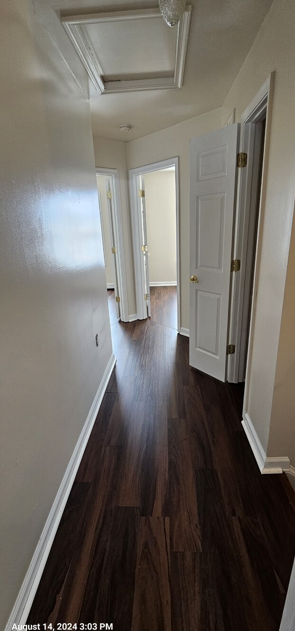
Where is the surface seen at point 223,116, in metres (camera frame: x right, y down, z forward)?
(0.70, -1.80, 2.60)

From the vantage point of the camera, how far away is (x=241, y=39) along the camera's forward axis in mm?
1693

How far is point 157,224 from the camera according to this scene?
5.96 metres

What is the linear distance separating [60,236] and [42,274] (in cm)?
35

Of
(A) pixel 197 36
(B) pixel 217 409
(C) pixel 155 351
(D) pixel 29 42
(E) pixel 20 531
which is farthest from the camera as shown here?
(C) pixel 155 351

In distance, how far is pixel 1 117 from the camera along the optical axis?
0.98 m

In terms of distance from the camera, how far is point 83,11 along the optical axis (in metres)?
1.45

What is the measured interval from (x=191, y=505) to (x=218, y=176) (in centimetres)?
218

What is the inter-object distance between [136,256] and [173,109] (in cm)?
177

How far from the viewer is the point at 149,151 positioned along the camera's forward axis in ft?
11.3

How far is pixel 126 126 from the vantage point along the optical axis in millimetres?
3041

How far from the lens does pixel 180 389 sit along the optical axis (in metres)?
2.46

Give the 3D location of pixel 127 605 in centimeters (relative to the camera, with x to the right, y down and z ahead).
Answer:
(-8, 113, 107)

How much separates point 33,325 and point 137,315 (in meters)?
3.16

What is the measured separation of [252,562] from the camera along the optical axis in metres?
1.18

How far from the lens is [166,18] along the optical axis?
123 cm

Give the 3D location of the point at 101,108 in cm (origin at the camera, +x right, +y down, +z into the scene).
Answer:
(-40, -183, 253)

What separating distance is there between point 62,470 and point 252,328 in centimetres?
139

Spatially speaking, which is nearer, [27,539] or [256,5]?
[27,539]

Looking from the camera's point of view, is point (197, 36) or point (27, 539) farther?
point (197, 36)

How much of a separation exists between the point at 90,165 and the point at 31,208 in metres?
1.32

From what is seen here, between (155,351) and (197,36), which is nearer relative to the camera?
(197,36)

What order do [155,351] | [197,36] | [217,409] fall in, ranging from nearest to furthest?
[197,36] → [217,409] → [155,351]
